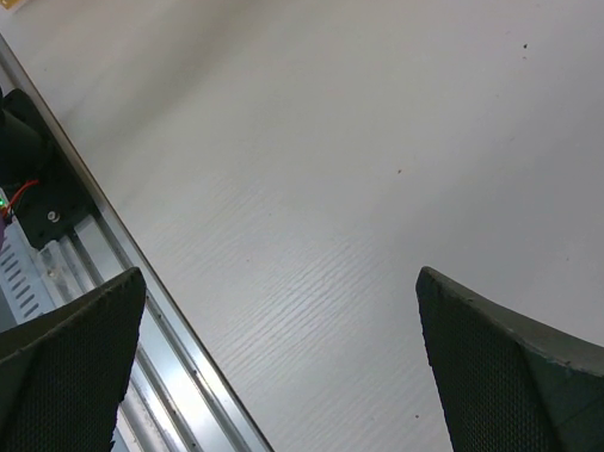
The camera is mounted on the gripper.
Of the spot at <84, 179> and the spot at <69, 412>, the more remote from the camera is the spot at <84, 179>.
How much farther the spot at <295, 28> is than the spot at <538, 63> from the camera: 74 millimeters.
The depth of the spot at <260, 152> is 410 millimeters.
